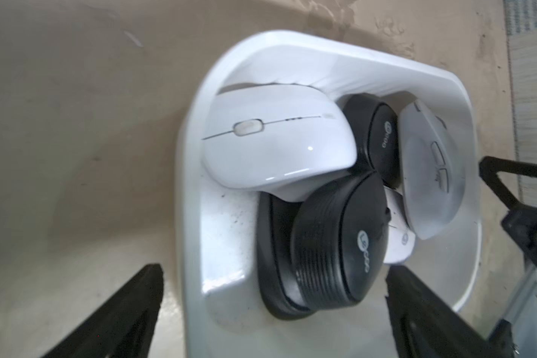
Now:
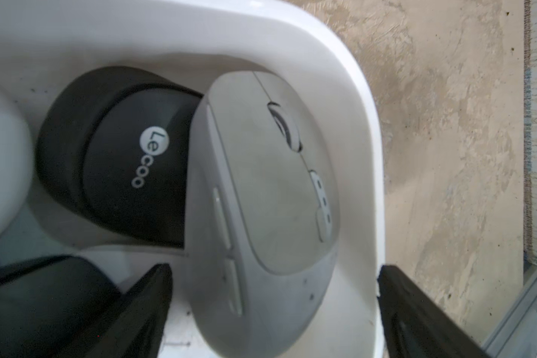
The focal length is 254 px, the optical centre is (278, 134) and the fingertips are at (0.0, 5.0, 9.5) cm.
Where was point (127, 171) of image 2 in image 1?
[380, 140]
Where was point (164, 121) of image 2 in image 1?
[389, 119]
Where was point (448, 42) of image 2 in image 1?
[469, 86]
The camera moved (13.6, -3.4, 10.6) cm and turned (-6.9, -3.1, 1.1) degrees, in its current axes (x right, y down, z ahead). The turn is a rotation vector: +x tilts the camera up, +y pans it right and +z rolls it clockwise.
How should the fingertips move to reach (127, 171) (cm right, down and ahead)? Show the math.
In image 1: (380, 140)
Lens distortion: small
Without the rotation = (380, 140) rotated by (6.9, 3.1, -1.1) degrees = (397, 107)
Parallax in x = 397 − 127 = 270 px
Pixels from centre = 397 − 278 = 119 px
Depth = (focal length × move right − pixels from centre × move ahead) / parallax = (254 × 13.6 − 119 × 10.6) / 270 = (3454.4 − 1261.4) / 270 = 2193 / 270 = 8.1 cm
Right of the camera = (x − centre x) × depth / focal length = (127 − 278) × 8.1 / 254 = -4.8 cm
Down from the camera = (y − centre y) × depth / focal length = (171 − 134) × 8.1 / 254 = 1.2 cm
From the fingertips = (right, down, depth) − fingertips = (-4.8, 1.2, 8.1) − (0.0, 5.0, 9.5) = (-4.8, -3.8, -1.4) cm
Would closing now pinch that exact spot? no
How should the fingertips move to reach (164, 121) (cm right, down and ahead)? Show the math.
In image 1: (389, 119)
Lens distortion: small
Without the rotation = (389, 119) rotated by (6.9, 3.1, -1.1) degrees = (407, 85)
Parallax in x = 407 − 164 = 243 px
Pixels from centre = 407 − 278 = 129 px
Depth = (focal length × move right − pixels from centre × move ahead) / parallax = (254 × 13.6 − 129 × 10.6) / 243 = (3454.4 − 1367.4) / 243 = 2087 / 243 = 8.6 cm
Right of the camera = (x − centre x) × depth / focal length = (164 − 278) × 8.6 / 254 = -3.9 cm
Down from the camera = (y − centre y) × depth / focal length = (121 − 134) × 8.6 / 254 = -0.4 cm
From the fingertips = (right, down, depth) − fingertips = (-3.9, -0.4, 8.6) − (0.0, 5.0, 9.5) = (-3.9, -5.4, -0.9) cm
Would closing now pinch that exact spot? no
